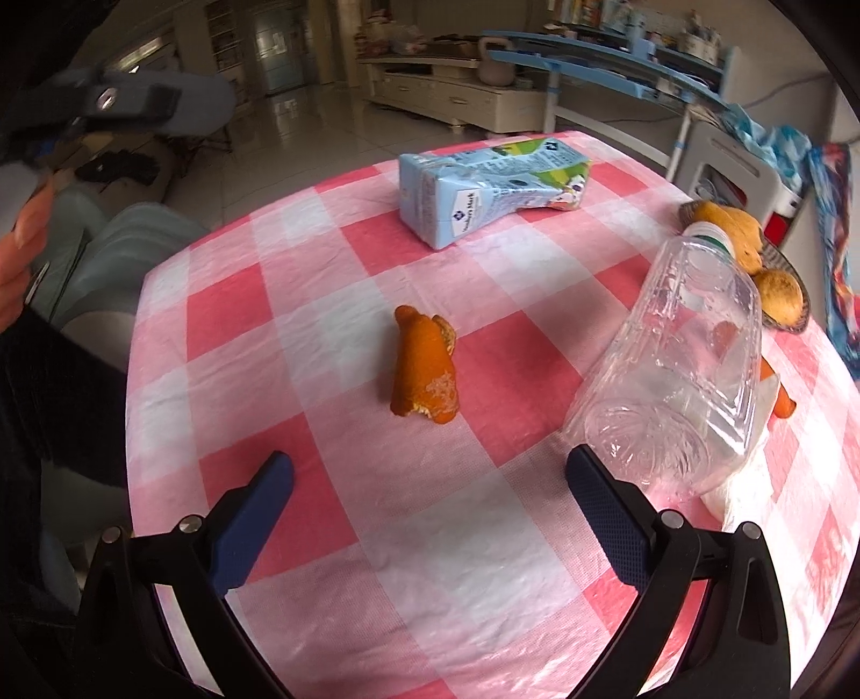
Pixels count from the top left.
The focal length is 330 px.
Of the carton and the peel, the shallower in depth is the peel.
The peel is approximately 21 mm in width.
